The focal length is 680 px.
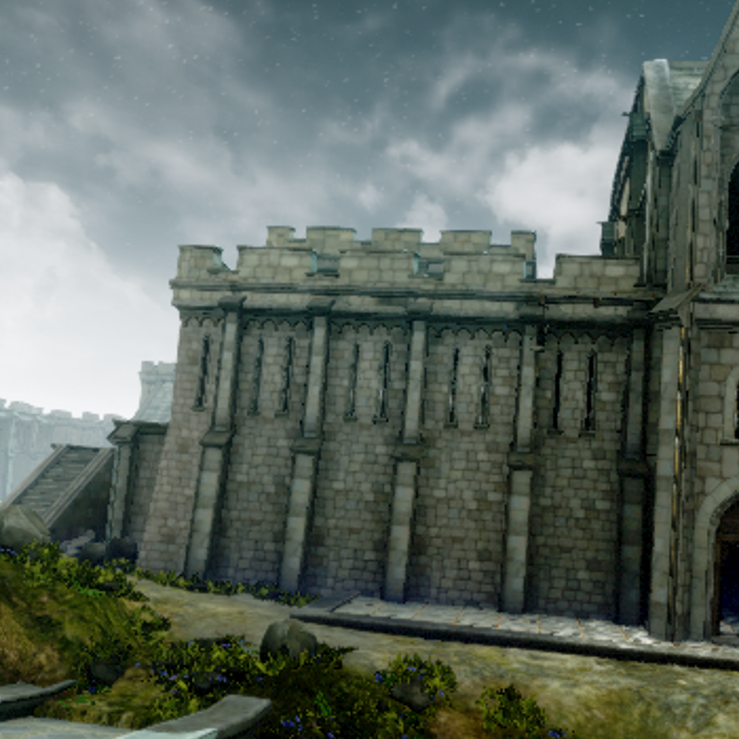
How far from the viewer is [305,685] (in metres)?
11.1

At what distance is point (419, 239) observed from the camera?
3483 centimetres

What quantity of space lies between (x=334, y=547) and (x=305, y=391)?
4.98m

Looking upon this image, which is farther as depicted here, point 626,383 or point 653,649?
point 626,383

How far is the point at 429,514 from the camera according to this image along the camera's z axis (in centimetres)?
2021

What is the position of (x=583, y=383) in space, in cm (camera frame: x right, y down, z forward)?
(656, 46, 1997)

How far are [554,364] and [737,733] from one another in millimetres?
11696

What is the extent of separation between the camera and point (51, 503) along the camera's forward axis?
33876 mm

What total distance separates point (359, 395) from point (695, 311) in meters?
10.2

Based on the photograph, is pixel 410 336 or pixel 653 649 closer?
pixel 653 649

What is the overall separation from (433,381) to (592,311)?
17.3 ft

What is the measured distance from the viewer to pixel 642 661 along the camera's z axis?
14.2m

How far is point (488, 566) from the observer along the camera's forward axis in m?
19.4

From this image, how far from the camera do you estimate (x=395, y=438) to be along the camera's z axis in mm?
21056

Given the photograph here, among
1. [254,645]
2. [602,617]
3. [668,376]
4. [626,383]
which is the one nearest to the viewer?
[254,645]

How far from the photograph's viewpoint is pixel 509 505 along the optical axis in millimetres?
19179

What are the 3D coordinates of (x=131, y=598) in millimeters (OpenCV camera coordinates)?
(-4382, 4339, 12869)

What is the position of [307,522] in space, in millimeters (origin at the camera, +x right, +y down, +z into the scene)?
(-1804, 4695, 20411)

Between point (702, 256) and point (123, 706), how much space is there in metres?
16.7

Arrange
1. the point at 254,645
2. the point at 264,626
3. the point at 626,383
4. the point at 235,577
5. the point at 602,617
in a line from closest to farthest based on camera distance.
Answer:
the point at 254,645 < the point at 264,626 < the point at 602,617 < the point at 626,383 < the point at 235,577

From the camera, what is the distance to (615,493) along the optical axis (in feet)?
62.6

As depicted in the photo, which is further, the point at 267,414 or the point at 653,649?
the point at 267,414

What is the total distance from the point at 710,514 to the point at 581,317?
6862mm
